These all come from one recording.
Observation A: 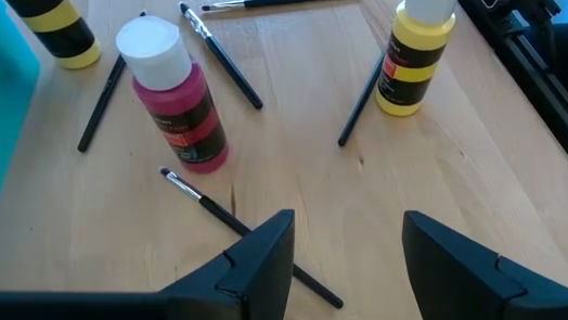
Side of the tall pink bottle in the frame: left.
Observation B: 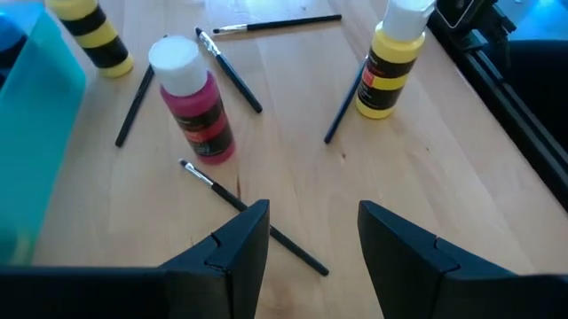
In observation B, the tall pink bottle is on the left.
